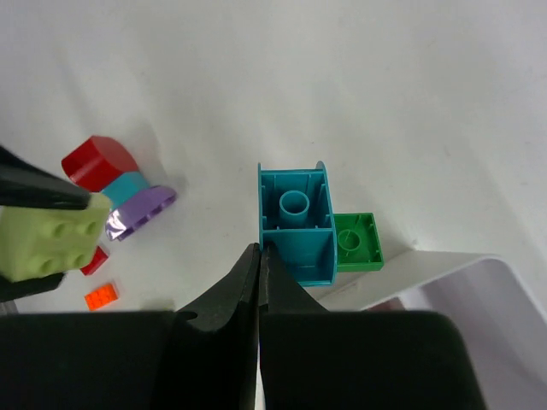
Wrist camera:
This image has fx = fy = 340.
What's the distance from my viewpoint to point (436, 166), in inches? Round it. 11 inches
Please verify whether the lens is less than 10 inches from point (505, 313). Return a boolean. True
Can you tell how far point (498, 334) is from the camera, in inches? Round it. 8 inches
